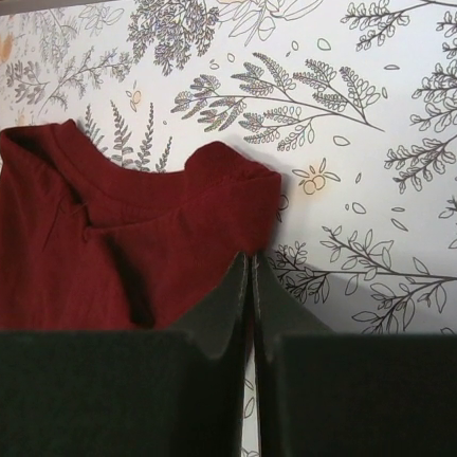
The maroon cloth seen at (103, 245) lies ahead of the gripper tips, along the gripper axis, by 36 mm.
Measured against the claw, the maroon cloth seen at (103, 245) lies left.
